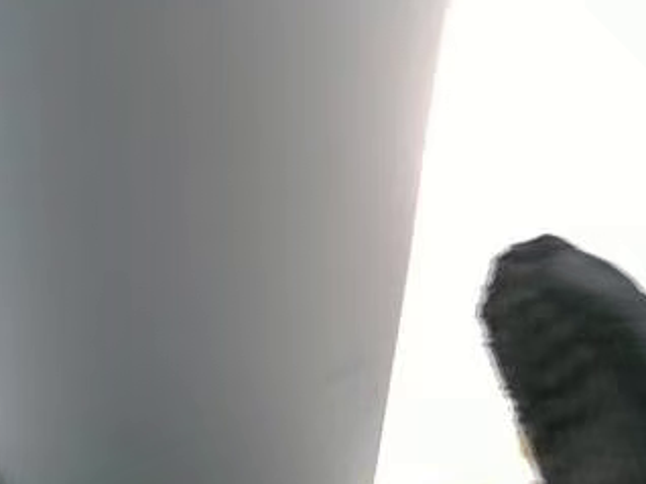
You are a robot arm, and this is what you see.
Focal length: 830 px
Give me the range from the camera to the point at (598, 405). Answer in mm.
78 mm
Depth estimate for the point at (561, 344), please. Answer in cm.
8.4 cm
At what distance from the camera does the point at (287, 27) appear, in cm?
4.8 cm
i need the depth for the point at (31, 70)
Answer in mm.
46 mm
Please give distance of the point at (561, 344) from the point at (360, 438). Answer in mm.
25 mm
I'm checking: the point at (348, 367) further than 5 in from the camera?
no
